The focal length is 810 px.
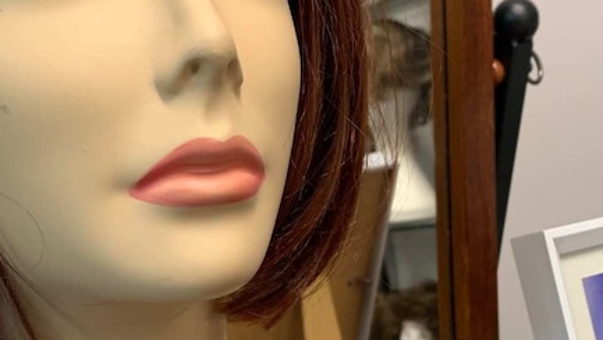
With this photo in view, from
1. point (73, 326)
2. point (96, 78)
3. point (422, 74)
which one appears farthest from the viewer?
point (422, 74)

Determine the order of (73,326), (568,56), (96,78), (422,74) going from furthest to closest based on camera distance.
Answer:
(568,56) → (422,74) → (73,326) → (96,78)

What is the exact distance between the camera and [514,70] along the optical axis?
722 mm

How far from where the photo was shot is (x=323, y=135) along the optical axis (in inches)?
20.1

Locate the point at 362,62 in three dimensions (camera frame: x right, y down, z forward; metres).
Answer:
(0.04, -0.07, 0.50)

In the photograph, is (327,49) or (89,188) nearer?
(89,188)

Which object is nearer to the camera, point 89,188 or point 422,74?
point 89,188

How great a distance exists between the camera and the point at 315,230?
0.53m

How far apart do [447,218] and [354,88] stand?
0.85 feet

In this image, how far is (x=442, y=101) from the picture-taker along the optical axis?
70cm

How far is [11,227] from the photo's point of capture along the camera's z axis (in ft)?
1.21

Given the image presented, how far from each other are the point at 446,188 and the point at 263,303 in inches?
9.7

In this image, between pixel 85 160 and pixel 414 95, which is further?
pixel 414 95

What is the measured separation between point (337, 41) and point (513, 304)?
0.65m

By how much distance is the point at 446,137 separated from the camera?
71cm

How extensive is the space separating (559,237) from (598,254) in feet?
0.15

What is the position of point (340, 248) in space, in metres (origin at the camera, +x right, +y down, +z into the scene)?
(0.03, 0.05, 0.55)

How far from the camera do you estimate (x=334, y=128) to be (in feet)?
1.66

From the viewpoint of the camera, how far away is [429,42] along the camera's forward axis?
27.5 inches

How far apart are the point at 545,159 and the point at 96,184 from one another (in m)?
0.77

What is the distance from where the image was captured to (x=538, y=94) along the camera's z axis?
98cm

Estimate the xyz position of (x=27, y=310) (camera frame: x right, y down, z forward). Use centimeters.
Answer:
(-15, 8, 45)

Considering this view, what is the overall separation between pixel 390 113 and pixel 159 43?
367 millimetres
